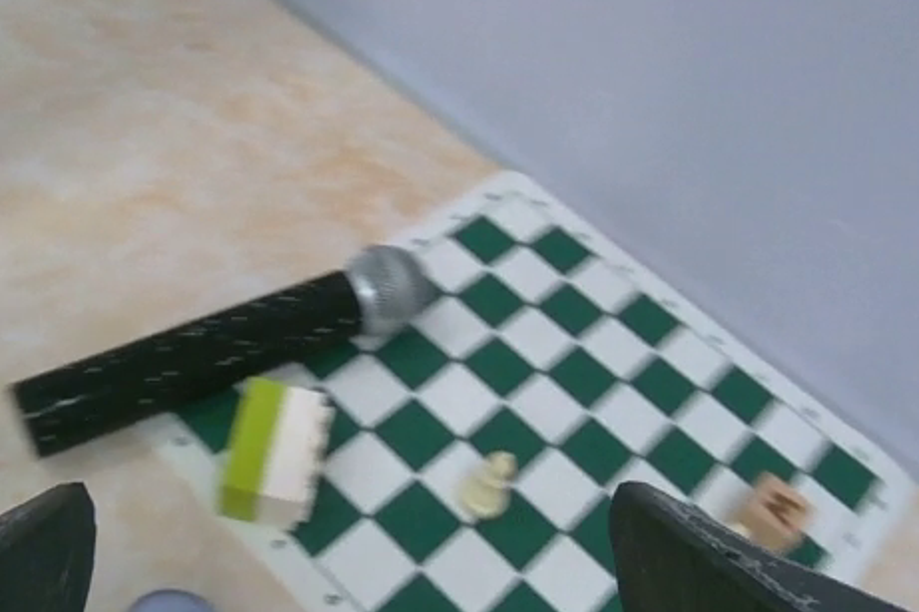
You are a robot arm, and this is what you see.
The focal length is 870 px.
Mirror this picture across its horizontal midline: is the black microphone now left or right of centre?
left
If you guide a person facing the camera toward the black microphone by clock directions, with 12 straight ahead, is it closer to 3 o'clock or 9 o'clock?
3 o'clock
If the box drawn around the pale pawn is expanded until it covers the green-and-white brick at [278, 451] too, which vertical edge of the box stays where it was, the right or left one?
right
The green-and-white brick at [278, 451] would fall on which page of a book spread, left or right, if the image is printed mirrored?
right
